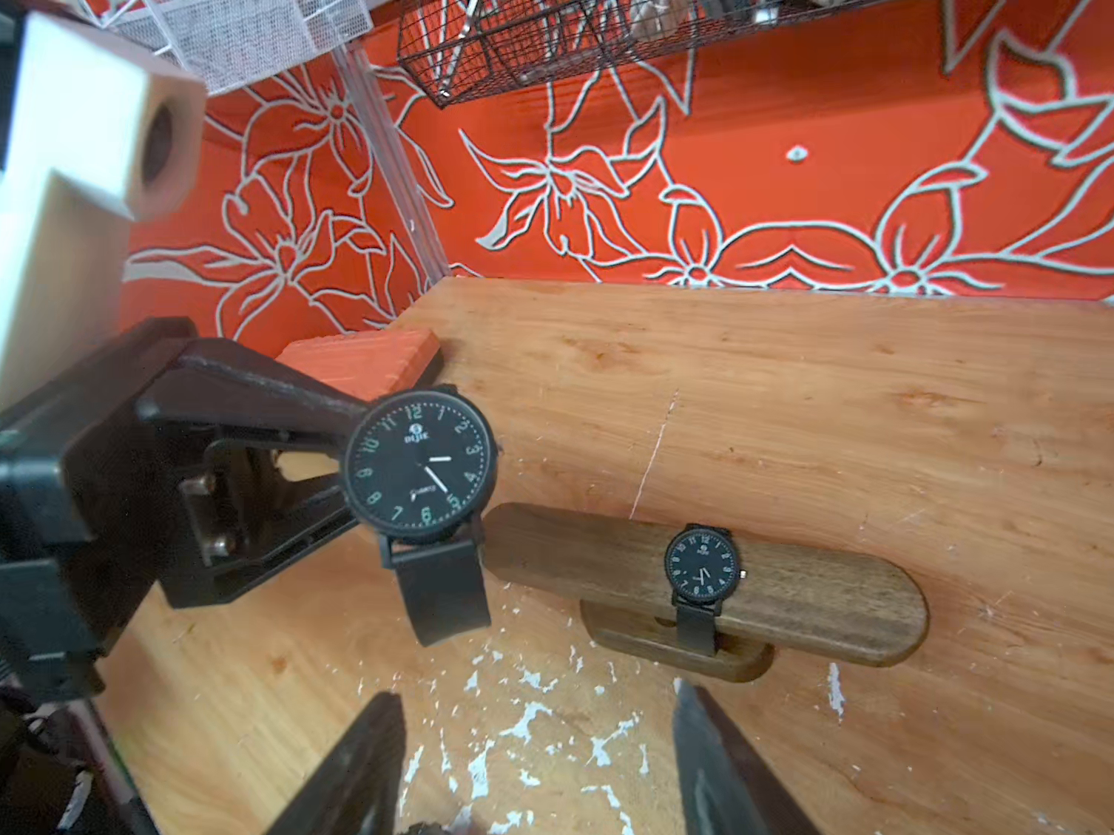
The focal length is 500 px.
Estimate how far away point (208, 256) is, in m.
0.609
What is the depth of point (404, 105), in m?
0.706
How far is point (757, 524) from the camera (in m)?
0.321
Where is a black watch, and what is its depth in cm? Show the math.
Position in the image: (702, 571)
Opposite edges: (678, 638), (716, 527)
Size in the image = √((716 - 678)² + (638 - 527)²) = 117 px
Physical size ≈ 5.4 cm
Distance = focal length · physical size / size in the image = 500 · 5.4 / 117 = 23.1 cm
